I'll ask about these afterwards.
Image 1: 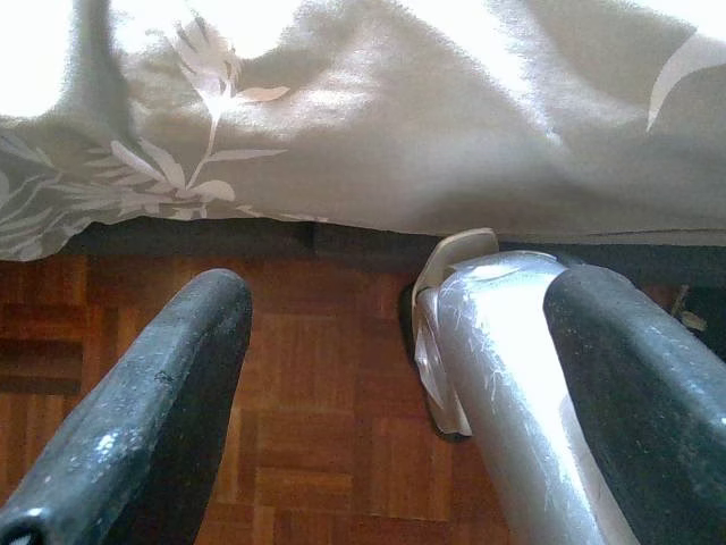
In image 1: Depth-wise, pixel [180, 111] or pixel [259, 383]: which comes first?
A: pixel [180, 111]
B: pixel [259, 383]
A

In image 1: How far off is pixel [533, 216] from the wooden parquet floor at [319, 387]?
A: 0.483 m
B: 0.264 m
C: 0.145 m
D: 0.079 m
A

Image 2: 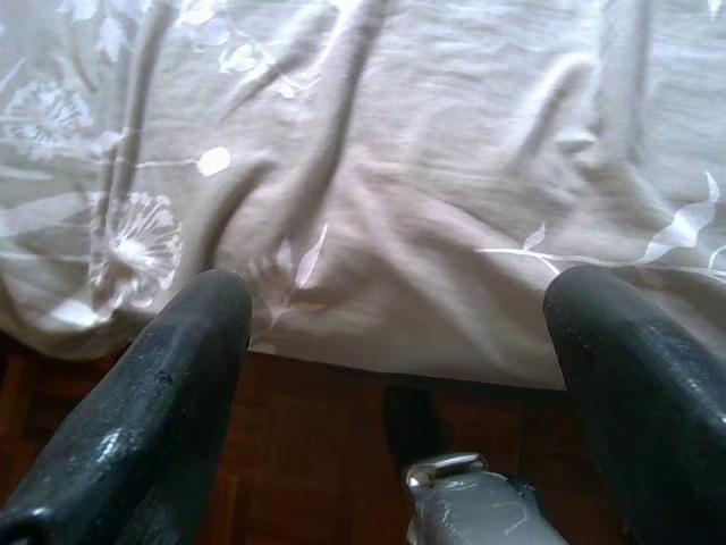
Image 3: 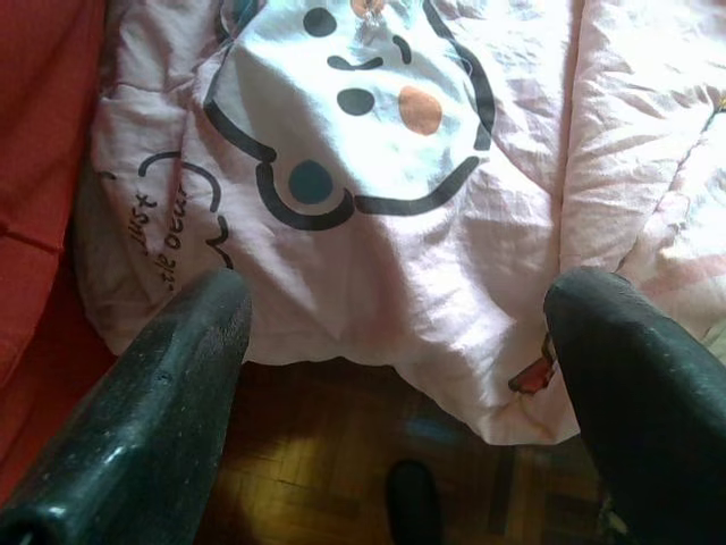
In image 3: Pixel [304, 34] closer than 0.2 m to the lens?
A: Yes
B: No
B

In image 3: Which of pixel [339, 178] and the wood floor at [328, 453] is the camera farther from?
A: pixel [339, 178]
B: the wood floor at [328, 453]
B

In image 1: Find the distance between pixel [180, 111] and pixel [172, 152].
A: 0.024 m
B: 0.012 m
A

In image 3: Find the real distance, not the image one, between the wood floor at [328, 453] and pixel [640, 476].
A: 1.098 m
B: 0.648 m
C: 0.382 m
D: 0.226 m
B

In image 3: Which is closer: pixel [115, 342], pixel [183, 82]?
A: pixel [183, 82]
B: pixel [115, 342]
A

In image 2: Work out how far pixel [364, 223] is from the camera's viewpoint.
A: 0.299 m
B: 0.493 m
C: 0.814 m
A

